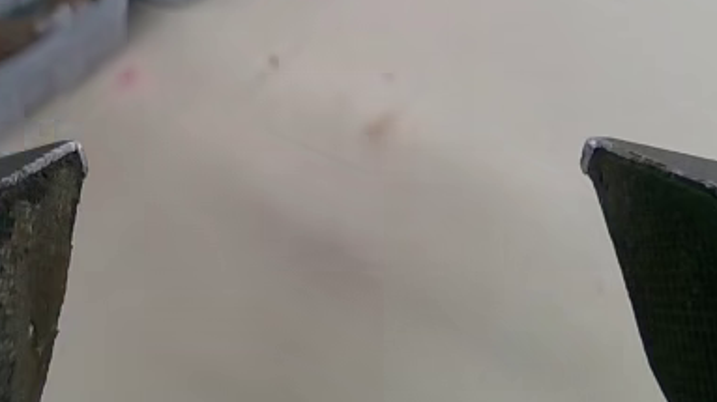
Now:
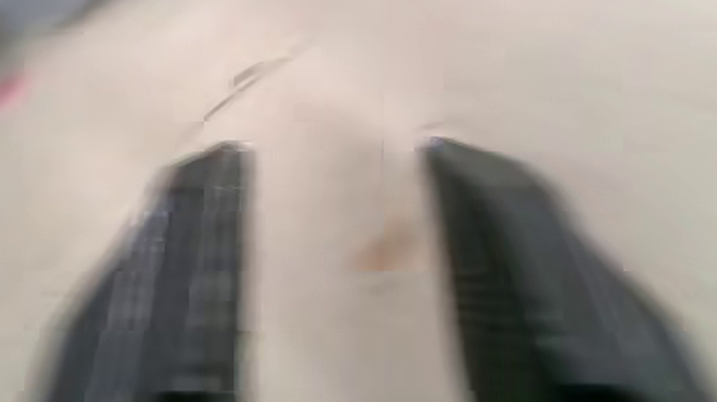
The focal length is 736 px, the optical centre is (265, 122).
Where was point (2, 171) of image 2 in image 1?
[168, 66]
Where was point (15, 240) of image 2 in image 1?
[186, 94]
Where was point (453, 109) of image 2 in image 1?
[408, 27]
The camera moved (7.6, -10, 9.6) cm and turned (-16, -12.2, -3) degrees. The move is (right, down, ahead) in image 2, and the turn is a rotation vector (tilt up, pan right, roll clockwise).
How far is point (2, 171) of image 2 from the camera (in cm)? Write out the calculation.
In image 1: (168, 66)
Lens distortion: small
Without the rotation = (168, 66) rotated by (16, 12.2, 3) degrees = (334, -152)
Parallax in x = 334 − 2 = 332 px
Pixels from centre = 334 − 265 = 69 px
Depth = (focal length × move right − pixels from centre × move ahead) / parallax = (736 × 7.6 − 69 × 9.6) / 332 = (5593.6 − 662.4) / 332 = 4931.2 / 332 = 14.9 cm
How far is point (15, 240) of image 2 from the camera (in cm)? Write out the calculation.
In image 1: (186, 94)
Lens distortion: small
Without the rotation = (186, 94) rotated by (16, 12.2, 3) degrees = (352, -121)
Parallax in y = -121 − 240 = -361 px
Pixels from centre = -121 − 122 = -243 px
Depth = (focal length × move down − pixels from centre × move ahead) / parallax = (736 × (-10) − (-243) × 9.6) / (-361) = (-7360 − (-2332.8)) / (-361) = -5027.2 / (-361) = 13.9 cm
